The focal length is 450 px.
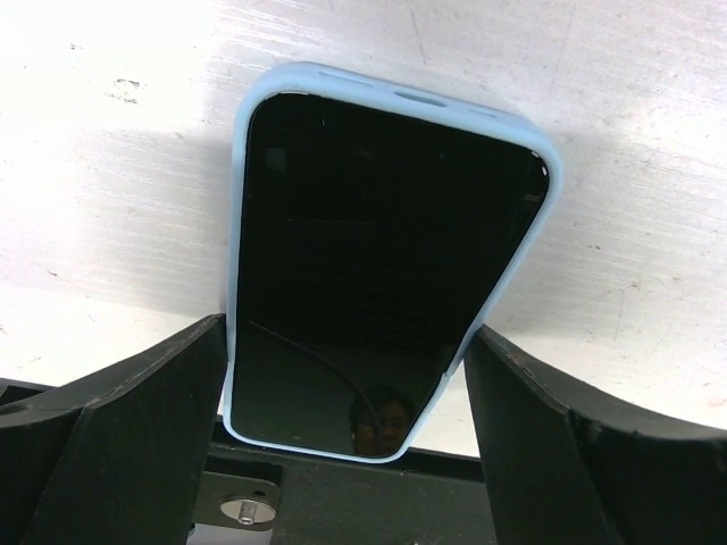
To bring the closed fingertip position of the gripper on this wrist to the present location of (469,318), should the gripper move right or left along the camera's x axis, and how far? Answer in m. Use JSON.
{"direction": "right", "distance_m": 0.037}

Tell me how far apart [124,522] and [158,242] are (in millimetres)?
77

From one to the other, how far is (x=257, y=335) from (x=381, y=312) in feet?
0.129

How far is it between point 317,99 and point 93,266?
97 mm

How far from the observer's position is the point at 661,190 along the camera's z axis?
0.371 ft

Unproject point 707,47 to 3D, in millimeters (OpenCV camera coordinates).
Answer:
(72, -48, 92)

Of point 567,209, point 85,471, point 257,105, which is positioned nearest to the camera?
point 85,471

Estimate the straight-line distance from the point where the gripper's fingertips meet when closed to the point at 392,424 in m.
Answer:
0.043

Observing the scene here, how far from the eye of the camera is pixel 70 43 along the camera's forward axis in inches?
3.88

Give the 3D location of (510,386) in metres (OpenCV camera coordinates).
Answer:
(0.034, 0.025, 0.102)

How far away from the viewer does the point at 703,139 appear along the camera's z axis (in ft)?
0.341

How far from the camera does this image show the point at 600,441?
6.4 cm

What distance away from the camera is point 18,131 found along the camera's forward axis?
0.371ft

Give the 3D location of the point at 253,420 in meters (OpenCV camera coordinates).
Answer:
(-0.040, 0.053, 0.166)

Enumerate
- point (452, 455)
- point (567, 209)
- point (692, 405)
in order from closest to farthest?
1. point (567, 209)
2. point (692, 405)
3. point (452, 455)

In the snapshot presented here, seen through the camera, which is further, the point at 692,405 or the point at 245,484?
the point at 245,484

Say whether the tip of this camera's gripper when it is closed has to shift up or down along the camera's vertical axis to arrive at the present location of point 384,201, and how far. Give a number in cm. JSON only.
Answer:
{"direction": "up", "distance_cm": 3.5}

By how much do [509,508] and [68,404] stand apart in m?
0.094

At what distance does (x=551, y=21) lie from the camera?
9.1cm

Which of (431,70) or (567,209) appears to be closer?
(431,70)

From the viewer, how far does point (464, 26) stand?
92 mm

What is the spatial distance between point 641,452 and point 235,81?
0.104 metres

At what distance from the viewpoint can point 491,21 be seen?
91 millimetres

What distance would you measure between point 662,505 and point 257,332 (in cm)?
10.8

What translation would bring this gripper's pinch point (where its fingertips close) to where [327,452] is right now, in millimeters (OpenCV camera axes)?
(-8, 53, 28)

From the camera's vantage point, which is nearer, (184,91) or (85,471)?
(85,471)

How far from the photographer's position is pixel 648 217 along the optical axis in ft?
0.388
